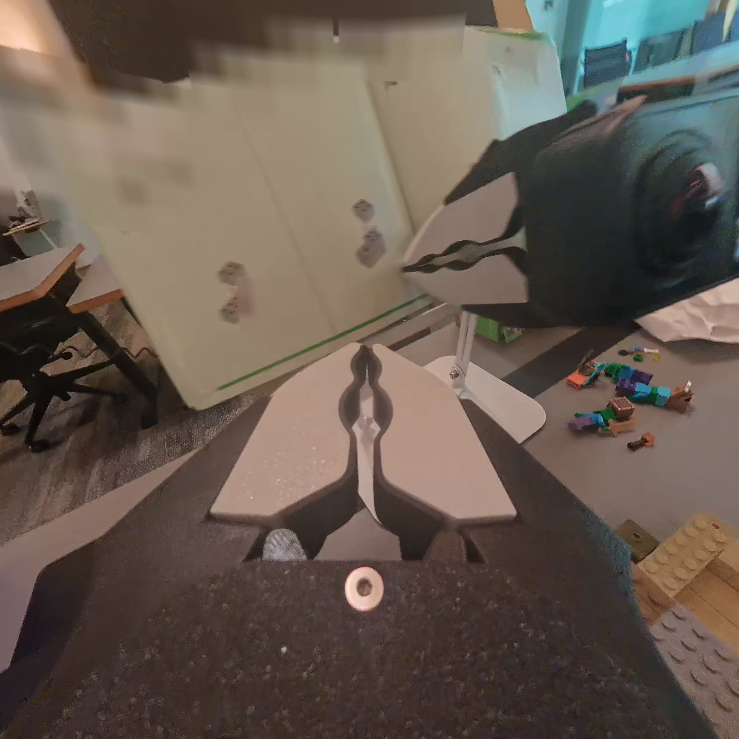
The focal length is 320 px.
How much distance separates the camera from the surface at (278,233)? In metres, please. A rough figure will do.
0.20 metres

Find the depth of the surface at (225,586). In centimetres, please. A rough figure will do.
5 centimetres

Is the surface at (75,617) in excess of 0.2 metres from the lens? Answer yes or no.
yes

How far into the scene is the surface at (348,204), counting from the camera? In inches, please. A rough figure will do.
8 inches

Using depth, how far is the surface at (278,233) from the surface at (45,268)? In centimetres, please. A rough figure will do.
172 centimetres

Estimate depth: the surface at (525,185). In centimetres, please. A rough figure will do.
9 centimetres

